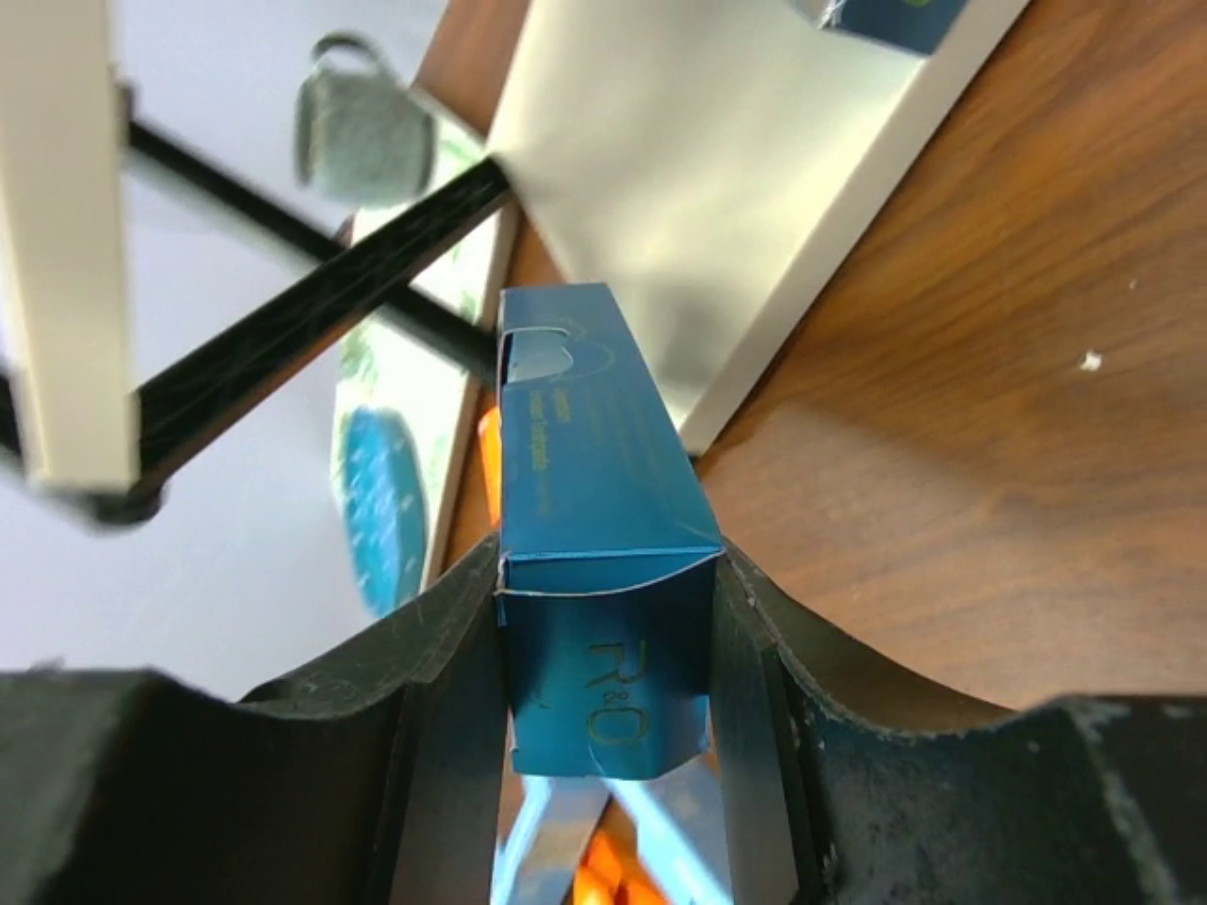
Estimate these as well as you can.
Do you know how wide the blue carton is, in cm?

3.6

